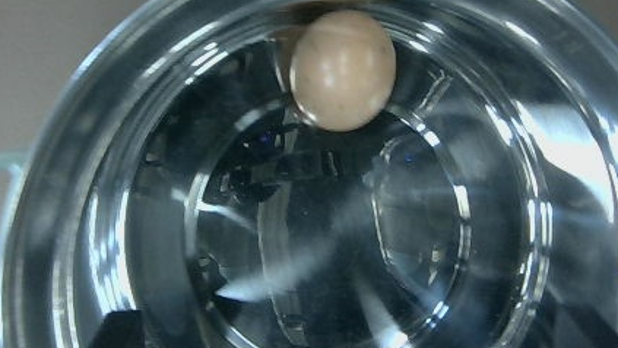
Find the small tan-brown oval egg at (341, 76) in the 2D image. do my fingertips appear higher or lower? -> Lower.
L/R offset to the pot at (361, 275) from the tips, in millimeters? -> 20 mm to the right.
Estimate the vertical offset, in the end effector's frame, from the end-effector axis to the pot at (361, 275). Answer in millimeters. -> 51 mm down.
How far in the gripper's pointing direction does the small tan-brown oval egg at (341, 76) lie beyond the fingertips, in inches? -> 4.9 in.
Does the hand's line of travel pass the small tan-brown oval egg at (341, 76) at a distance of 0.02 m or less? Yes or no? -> No.
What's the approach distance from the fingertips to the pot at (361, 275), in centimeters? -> 15.4 cm.
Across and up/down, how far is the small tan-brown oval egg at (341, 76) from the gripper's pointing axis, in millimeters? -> 8 mm to the right; 46 mm up.
